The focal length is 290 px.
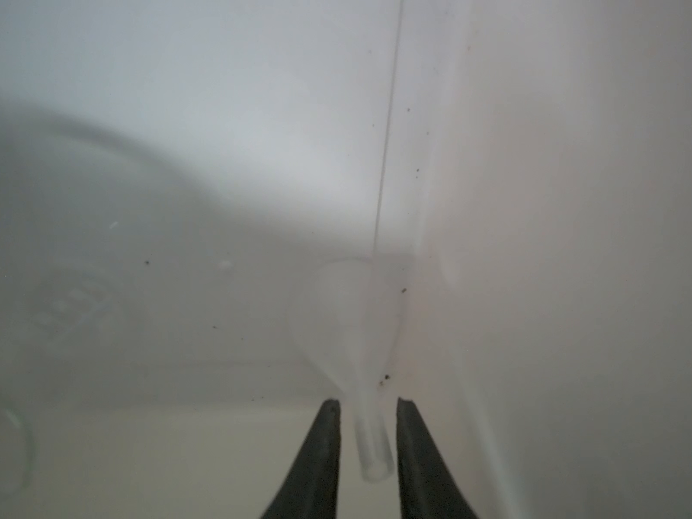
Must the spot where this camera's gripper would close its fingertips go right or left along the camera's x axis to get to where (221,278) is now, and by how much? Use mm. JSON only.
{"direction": "left", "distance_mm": 66}

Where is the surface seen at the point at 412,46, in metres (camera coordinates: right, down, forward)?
(0.027, -0.081, 0.114)

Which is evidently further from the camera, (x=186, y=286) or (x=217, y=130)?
(x=186, y=286)

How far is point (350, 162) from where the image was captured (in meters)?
0.127

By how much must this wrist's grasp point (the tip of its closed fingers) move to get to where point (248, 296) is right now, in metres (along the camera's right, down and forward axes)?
(-0.054, -0.032, 0.053)

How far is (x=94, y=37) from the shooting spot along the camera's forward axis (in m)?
0.105

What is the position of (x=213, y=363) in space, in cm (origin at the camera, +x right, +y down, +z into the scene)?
(-6.9, 5.1, 16.1)

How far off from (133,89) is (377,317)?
0.453ft

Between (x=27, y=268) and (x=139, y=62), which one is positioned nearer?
(x=139, y=62)

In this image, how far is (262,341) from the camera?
0.159 meters

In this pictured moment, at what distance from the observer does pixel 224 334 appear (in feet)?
0.510

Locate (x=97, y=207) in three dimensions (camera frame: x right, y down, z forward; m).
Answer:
(-0.101, -0.020, 0.127)

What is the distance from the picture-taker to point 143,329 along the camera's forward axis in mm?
150

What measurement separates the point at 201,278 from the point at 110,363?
0.208 ft

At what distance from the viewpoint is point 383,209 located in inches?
5.40

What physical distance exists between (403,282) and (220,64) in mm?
118

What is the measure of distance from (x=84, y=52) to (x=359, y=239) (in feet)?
0.386

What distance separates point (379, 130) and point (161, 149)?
0.087 meters

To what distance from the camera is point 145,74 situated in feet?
0.359

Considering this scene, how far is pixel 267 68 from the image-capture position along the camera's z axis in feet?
0.366

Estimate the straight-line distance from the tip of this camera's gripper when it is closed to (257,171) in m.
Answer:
0.099

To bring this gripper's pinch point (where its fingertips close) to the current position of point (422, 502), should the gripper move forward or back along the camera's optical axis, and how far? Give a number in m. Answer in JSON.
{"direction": "back", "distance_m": 0.037}

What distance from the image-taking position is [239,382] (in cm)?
16.7

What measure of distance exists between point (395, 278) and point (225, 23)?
0.121 metres

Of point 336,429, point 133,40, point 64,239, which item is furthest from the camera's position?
point 64,239

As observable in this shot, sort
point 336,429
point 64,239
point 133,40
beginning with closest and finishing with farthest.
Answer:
point 336,429
point 133,40
point 64,239
